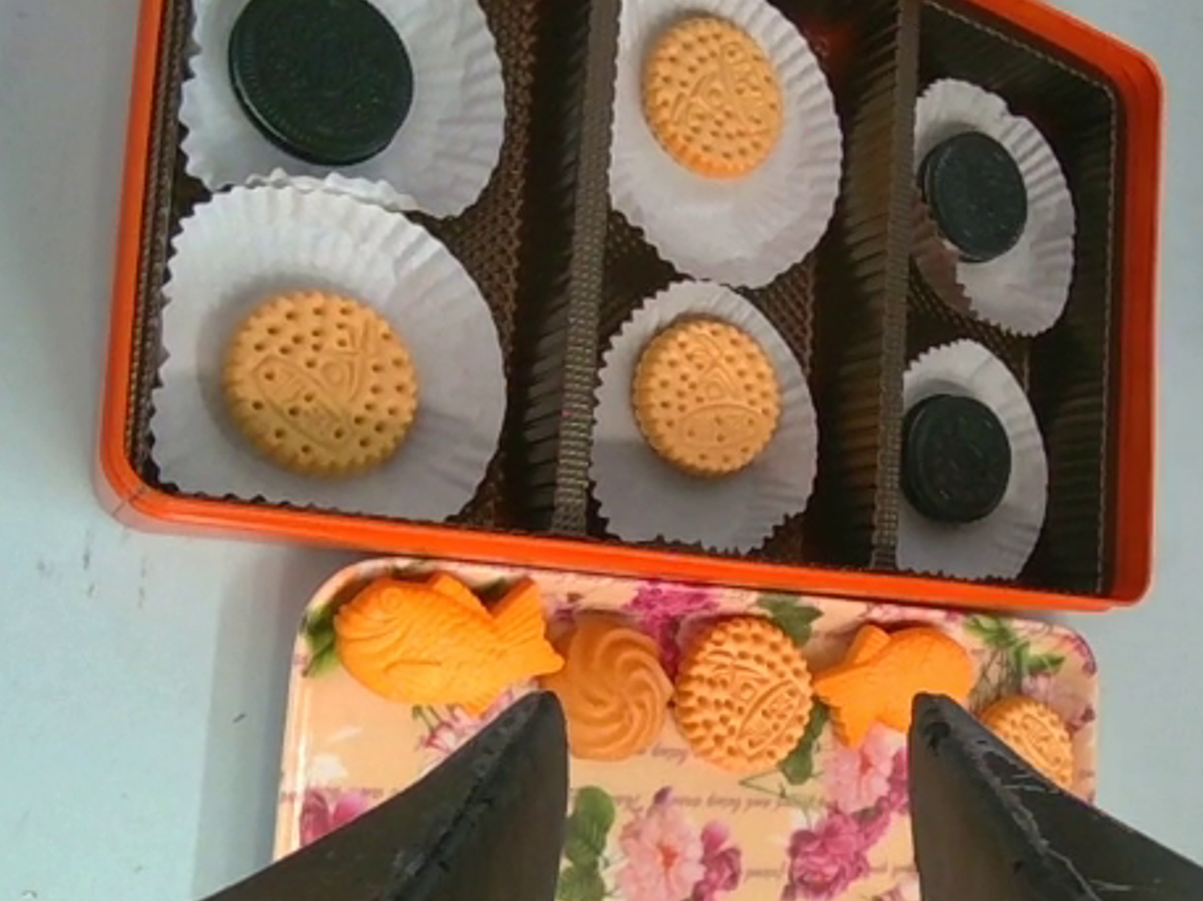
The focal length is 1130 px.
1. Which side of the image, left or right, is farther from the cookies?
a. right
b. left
a. right
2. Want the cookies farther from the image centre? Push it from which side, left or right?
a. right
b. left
a. right
